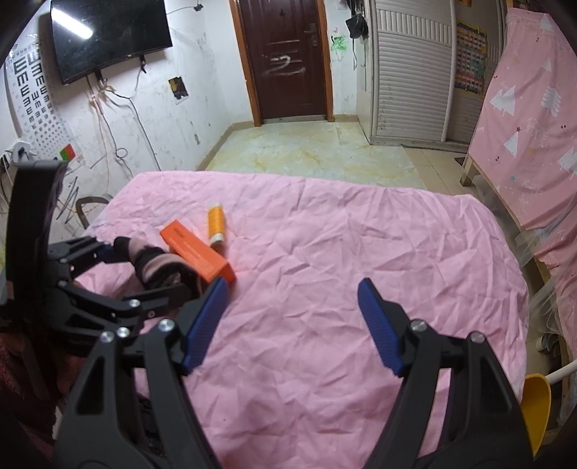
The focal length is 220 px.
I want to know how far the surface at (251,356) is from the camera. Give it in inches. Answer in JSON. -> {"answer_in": 5.3}
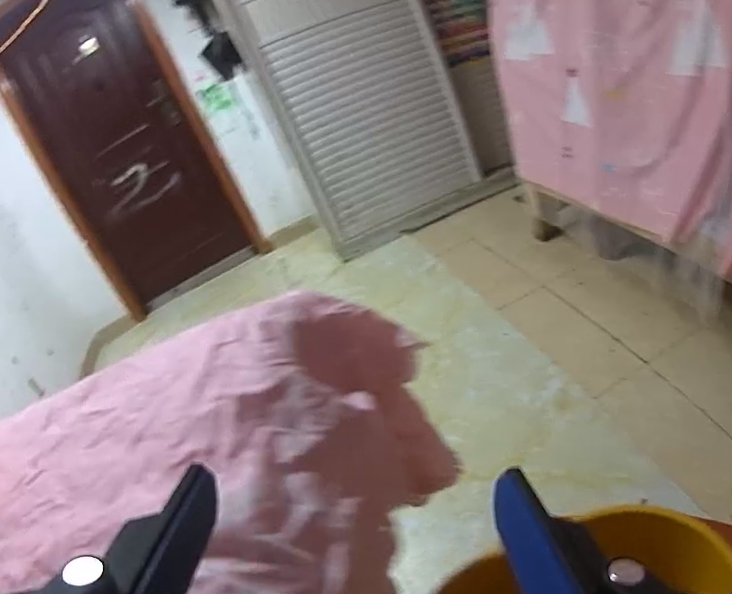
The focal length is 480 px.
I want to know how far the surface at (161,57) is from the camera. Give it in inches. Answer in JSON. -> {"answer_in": 83.1}
